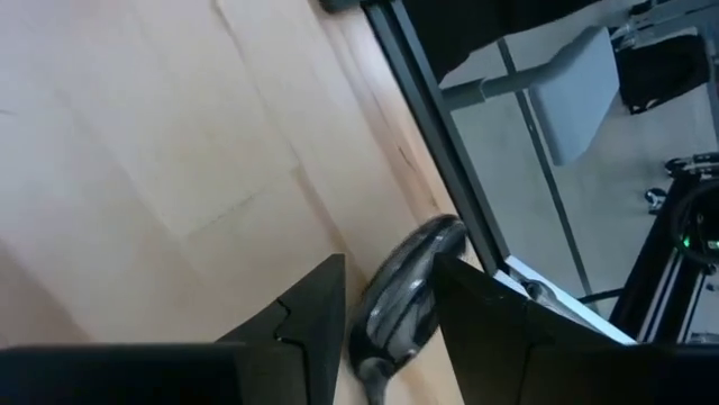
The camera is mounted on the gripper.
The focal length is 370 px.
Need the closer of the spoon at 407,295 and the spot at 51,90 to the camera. The spot at 51,90.
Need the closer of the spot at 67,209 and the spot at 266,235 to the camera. The spot at 67,209.
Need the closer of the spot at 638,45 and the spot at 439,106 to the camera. The spot at 439,106.
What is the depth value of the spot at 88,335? Approximately 88mm.
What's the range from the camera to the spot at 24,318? Approximately 81mm.
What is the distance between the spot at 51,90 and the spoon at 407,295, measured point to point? Approximately 110mm.
